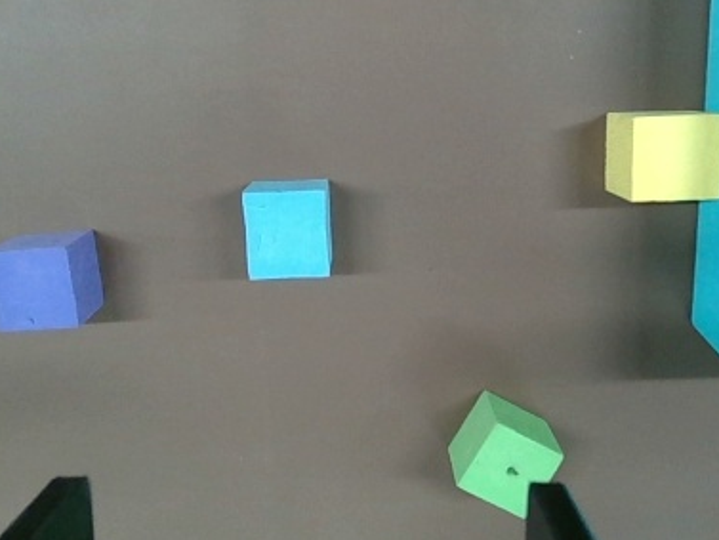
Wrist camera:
lateral correction for the resting block at column 502, row 451: right
